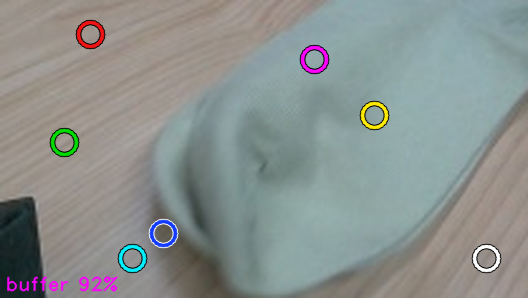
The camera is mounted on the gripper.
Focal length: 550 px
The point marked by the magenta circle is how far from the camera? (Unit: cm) 17.0 cm.
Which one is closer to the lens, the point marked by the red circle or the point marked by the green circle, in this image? The point marked by the green circle.
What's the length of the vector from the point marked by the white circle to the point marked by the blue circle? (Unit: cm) 9.3 cm.
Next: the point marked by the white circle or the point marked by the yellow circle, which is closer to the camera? The point marked by the white circle.
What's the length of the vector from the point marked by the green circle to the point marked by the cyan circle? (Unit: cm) 4.4 cm.
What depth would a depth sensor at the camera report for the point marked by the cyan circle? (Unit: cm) 14.2 cm.
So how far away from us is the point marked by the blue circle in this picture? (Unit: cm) 14.8 cm.
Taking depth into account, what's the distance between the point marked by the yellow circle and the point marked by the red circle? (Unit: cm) 10.1 cm.
